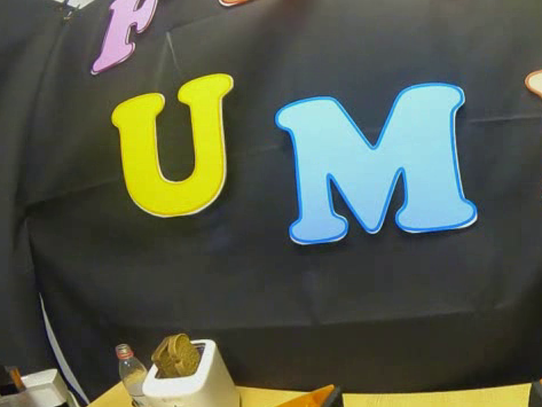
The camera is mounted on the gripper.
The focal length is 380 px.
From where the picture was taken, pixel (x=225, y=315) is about 76.9 cm away.
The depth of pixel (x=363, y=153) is 62.7 cm.
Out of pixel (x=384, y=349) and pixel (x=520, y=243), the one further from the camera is pixel (x=384, y=349).
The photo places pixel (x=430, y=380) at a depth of 60.3 cm.
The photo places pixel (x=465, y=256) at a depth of 56.5 cm.
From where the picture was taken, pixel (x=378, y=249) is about 62.7 cm away.
